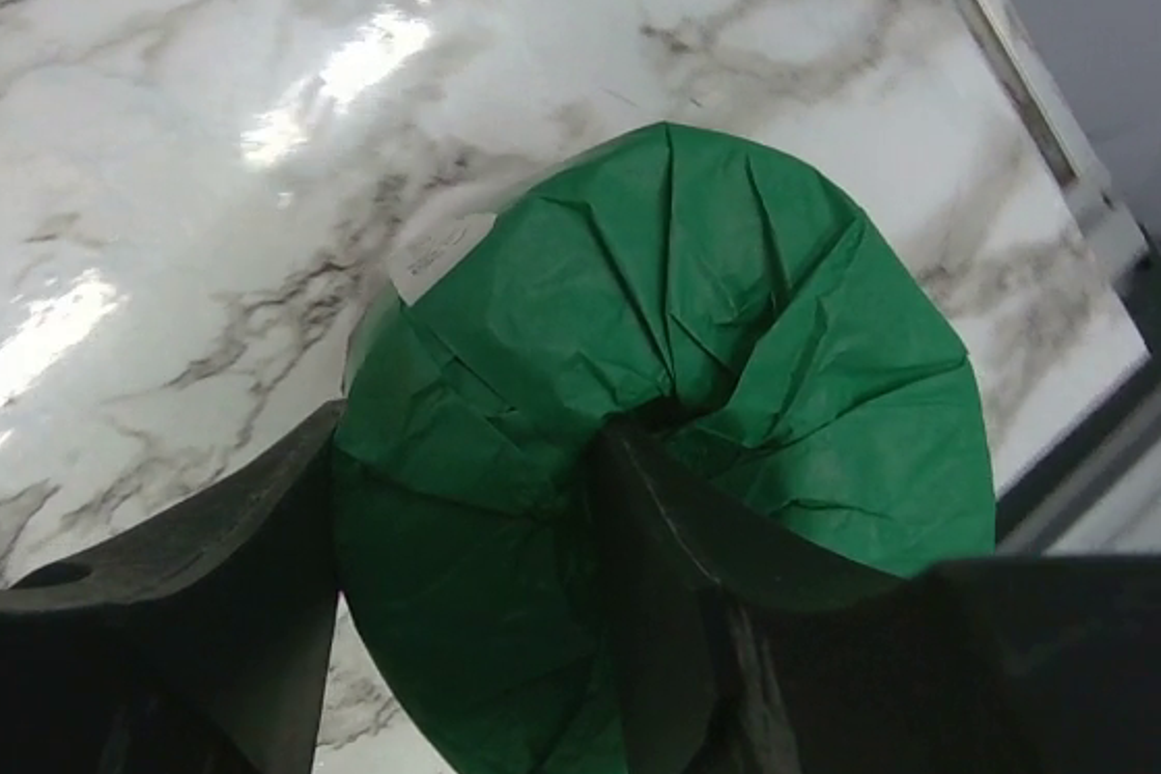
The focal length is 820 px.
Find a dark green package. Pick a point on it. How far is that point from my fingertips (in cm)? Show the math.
Where the fingertips would meet: at (469, 423), depth ≈ 14.9 cm
Dark green package: at (689, 281), depth ≈ 12.4 cm
Forward = object depth − fingertip depth = 12.4 − 14.9 = -2.5 cm
Right of the fingertips ≈ 3.4 cm
Down from the fingertips ≈ -2.5 cm
Distance = √(forward² + right² + down²) = √((-2.5)² + 3.4² + (-2.5)²) = 4.9 cm
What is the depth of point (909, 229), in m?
0.260
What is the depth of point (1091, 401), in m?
0.284
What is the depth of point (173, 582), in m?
0.073
